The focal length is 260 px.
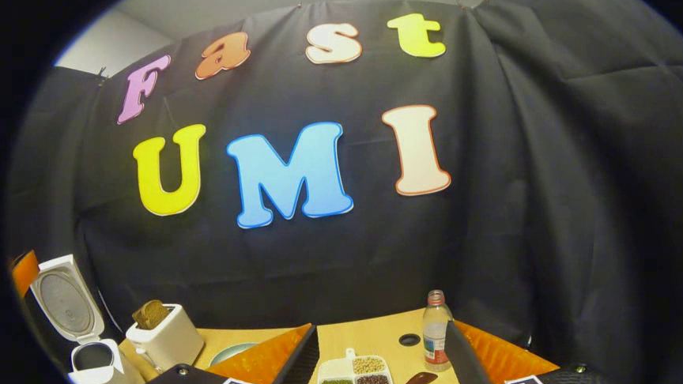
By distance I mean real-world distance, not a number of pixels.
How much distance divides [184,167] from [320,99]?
48.4 centimetres

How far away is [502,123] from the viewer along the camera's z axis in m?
0.663

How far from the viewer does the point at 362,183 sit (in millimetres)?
709

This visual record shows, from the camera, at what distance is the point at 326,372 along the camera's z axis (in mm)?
411

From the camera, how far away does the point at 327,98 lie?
0.728 m

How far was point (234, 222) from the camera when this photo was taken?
0.700 metres

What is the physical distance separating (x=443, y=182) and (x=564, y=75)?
1.873ft

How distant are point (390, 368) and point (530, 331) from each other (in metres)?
0.545

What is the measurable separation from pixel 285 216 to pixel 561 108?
35.40 inches

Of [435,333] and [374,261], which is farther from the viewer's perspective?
[374,261]

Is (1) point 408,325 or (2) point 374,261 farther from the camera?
(2) point 374,261

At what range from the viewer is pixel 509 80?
2.189 feet

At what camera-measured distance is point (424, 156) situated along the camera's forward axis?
705 mm

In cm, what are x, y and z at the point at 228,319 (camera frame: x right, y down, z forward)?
(-39.5, 45.7, 68.3)

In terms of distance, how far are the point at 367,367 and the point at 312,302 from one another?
0.313 metres

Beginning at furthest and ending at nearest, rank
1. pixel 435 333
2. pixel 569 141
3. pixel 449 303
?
1. pixel 449 303
2. pixel 569 141
3. pixel 435 333

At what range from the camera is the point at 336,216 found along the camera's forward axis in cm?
70.4

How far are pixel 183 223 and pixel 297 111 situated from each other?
0.526 meters

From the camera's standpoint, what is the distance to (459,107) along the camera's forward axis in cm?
71.2

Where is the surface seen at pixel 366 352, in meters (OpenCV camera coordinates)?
(0.044, 0.416, 0.475)

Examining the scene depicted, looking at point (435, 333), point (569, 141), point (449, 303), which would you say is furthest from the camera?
point (449, 303)

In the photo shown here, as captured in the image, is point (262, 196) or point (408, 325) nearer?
point (408, 325)

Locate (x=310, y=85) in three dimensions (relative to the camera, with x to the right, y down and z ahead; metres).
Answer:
(-0.108, -0.378, 0.731)
